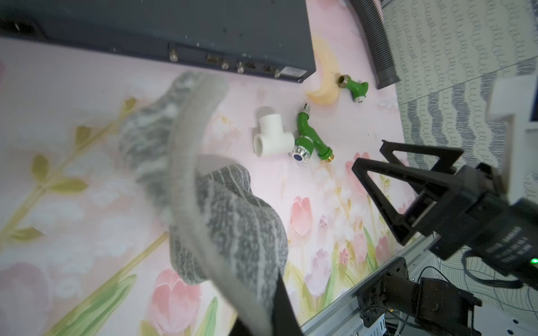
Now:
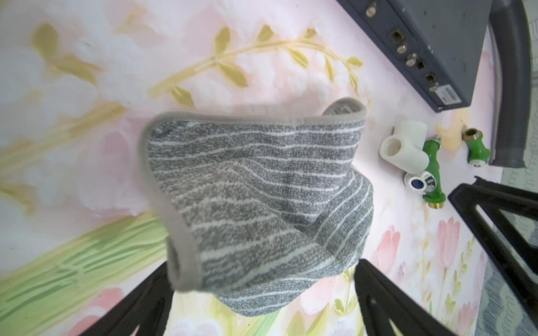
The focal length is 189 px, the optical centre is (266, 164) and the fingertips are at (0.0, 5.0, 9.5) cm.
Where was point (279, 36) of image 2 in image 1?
[98, 126]
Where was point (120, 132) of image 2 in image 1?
out of view
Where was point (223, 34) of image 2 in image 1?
[39, 161]
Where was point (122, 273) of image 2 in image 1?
out of view
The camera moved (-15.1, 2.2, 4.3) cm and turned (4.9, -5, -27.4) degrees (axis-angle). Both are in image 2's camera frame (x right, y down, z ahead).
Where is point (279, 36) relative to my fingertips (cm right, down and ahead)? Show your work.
Match in image 1: (98, 126)
Lens distortion: small
Without the rotation = (98, 126) rotated by (-4.9, 5, 27.4) degrees = (158, 81)
Shift in x = 158 - 279 = -121 px
Pixels from centre = 158 - 266 = -108 px
Depth = (focal length * move right - pixels from centre * move ahead) / shift = (189 * (-15.1) - (-108) * 4.3) / (-121) = (-2853.9 - (-464.4)) / (-121) = -2389.5 / (-121) = 19.7 cm
Right of the camera: about 1.4 cm
Down from the camera: about -12.4 cm
From the fingertips = (right, down, depth) - fingertips = (1.4, -12.4, 19.7) - (0.0, 5.0, 9.5) = (1.4, -17.4, 10.2) cm
Between the fingers? no
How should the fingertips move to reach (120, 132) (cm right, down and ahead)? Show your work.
Match in image 1: out of view, so can't triangulate
Depth by eye: about 13.8 cm
Right of the camera = (x - centre x) * depth / focal length = (120 - 266) * 13.8 / 189 = -10.7 cm
Down from the camera = (y - centre y) * depth / focal length = (132 - 164) * 13.8 / 189 = -2.3 cm
From the fingertips = (right, down, depth) - fingertips = (-10.7, -2.3, 13.8) - (0.0, 5.0, 9.5) = (-10.7, -7.3, 4.3) cm
Between the fingers? no
